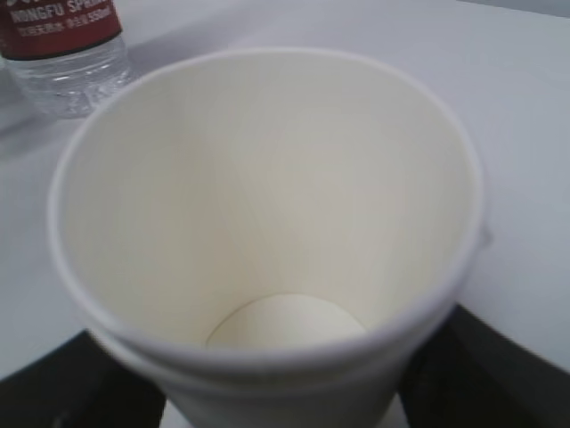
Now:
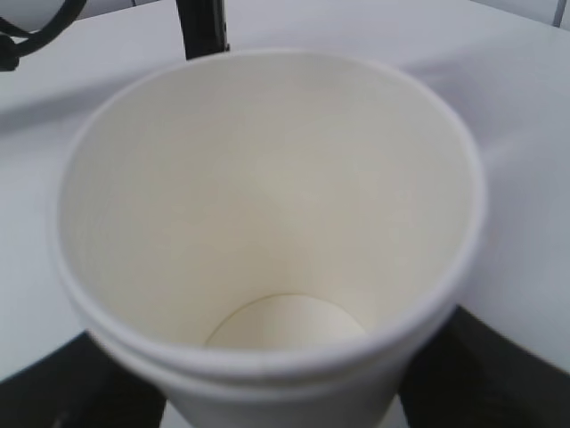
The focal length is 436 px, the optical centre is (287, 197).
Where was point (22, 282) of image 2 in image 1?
out of view
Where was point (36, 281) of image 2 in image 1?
out of view
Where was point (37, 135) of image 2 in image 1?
out of view
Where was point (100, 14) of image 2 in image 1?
out of view
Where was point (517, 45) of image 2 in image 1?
out of view
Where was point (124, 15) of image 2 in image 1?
out of view
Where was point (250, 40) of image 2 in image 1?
out of view
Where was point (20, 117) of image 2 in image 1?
out of view
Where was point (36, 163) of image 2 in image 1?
out of view
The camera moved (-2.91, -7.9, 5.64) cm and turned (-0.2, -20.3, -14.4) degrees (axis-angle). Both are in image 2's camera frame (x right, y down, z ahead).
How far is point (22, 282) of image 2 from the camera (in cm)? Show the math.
Same point in image 1: out of view, so can't triangulate
Estimated depth ≈ 22.8 cm
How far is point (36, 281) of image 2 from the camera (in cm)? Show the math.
Same point in image 1: out of view, so can't triangulate
Estimated depth ≈ 22.7 cm
